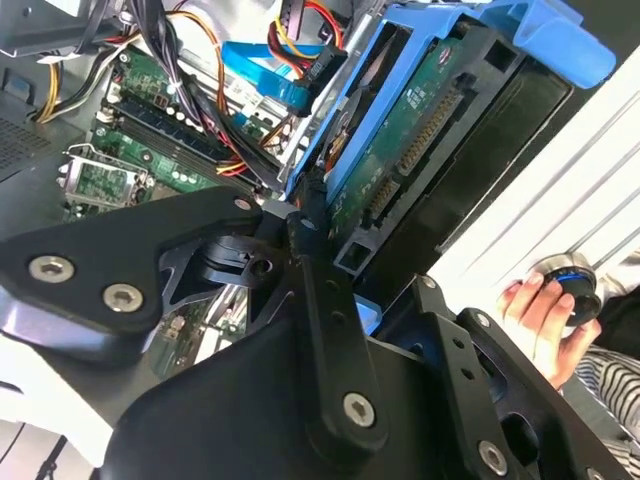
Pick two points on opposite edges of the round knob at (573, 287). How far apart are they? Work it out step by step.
Actual size ≈ 7.3 cm
Opposite edges: (554, 255), (592, 318)
Apparent size = √((592 − 554)² + (318 − 255)²) = 74 px
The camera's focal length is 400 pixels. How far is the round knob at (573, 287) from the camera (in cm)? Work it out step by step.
Depth = focal length × actual size ÷ apparent size = 400 × 7.3 ÷ 74 = 39.5 cm
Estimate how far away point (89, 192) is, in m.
0.385
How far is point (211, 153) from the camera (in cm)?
33.7
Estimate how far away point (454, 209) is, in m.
0.113
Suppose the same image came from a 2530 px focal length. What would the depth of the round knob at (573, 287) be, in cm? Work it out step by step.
Depth = focal length × actual size ÷ apparent size = 2530 × 7.3 ÷ 74 = 249.6 cm
